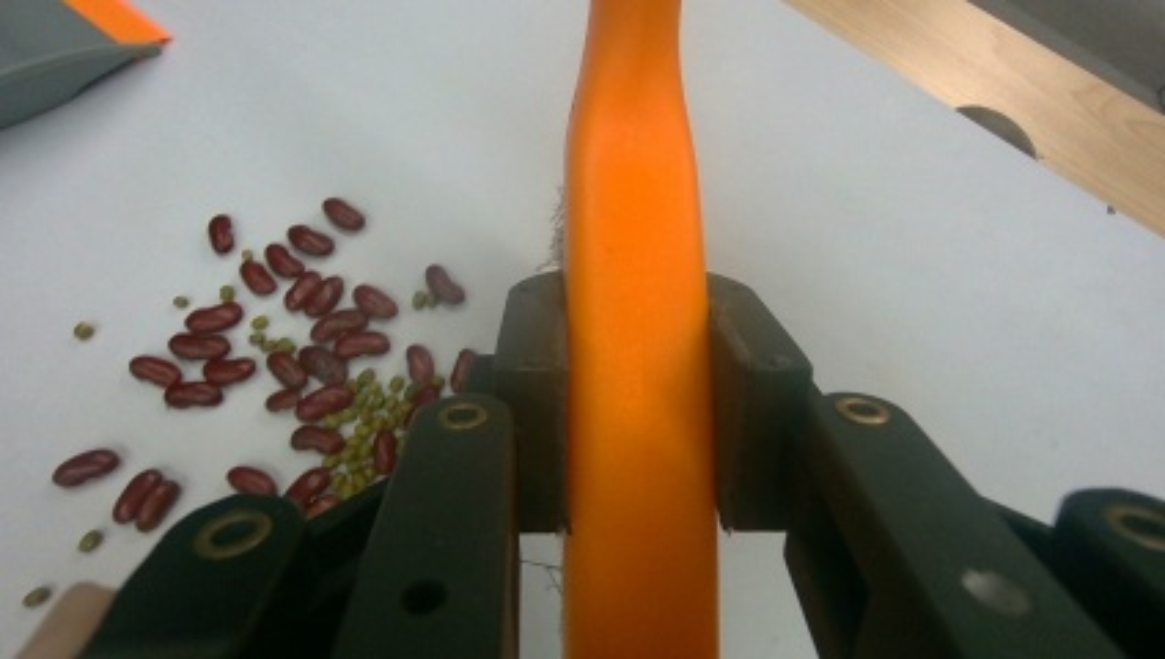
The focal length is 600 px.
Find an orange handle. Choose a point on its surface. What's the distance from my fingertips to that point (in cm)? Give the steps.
Where the fingertips would meet: pixel (628, 364), depth ≈ 11.2 cm
Orange handle: pixel (641, 610), depth ≈ 8.1 cm
Forward = object depth − fingertip depth = 8.1 − 11.2 = -3.1 cm
Right of the fingertips ≈ -0.1 cm
Down from the fingertips ≈ 3.2 cm
Distance = √(forward² + right² + down²) = √((-3.1)² + (-0.1)² + 3.2²) = 4.5 cm
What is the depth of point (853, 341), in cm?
21.8
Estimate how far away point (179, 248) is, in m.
0.198
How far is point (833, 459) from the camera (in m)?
0.066
